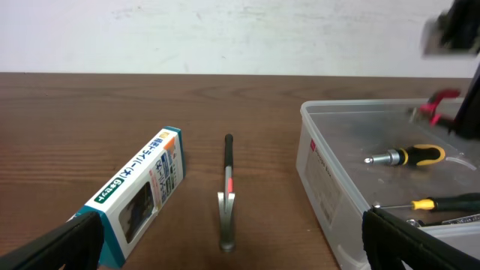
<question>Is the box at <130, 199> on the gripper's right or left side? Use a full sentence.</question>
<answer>From the hand's current position, the box at <130, 199> is to the left.</answer>
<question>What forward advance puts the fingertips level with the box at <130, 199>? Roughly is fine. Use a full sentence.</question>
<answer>In the pointing direction, the distance still to close between the jaws and the box at <130, 199> is 10 cm.</answer>
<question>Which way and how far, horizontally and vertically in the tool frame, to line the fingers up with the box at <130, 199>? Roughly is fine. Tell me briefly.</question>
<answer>Move the gripper 10 cm left and 8 cm down.</answer>
